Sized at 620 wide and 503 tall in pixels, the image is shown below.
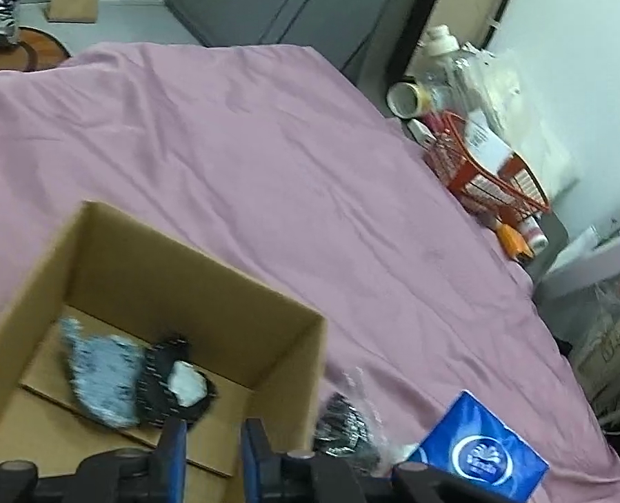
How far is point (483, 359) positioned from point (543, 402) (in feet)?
0.366

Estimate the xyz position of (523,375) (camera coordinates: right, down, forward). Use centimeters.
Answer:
(24.5, 13.0, 53.2)

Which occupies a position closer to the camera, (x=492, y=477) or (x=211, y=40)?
(x=492, y=477)

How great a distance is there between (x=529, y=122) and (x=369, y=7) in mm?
498

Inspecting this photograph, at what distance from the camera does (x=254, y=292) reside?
28.0cm

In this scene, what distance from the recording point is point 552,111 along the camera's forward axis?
98.9 centimetres

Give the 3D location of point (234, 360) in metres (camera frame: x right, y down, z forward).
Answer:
(-0.047, 0.068, 0.315)

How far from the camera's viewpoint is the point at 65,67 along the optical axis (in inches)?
16.98

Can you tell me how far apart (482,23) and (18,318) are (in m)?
1.059

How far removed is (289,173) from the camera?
50.2 centimetres

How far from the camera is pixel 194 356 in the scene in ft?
1.041

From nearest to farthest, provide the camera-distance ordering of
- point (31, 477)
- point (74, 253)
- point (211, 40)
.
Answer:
point (31, 477) → point (74, 253) → point (211, 40)

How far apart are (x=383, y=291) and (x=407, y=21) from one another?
51.4 centimetres

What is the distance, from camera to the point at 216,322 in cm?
29.6

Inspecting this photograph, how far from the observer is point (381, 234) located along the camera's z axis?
525 mm

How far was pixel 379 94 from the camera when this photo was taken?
834mm

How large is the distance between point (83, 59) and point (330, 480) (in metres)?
0.504

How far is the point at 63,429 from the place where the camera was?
252mm

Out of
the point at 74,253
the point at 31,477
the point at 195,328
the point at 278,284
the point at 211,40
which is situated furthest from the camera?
the point at 211,40

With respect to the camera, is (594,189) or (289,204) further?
(594,189)

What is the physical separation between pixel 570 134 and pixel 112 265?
3.307 feet

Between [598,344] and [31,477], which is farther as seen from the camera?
[598,344]

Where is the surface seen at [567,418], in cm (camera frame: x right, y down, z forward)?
(32.3, 18.9, 54.6)
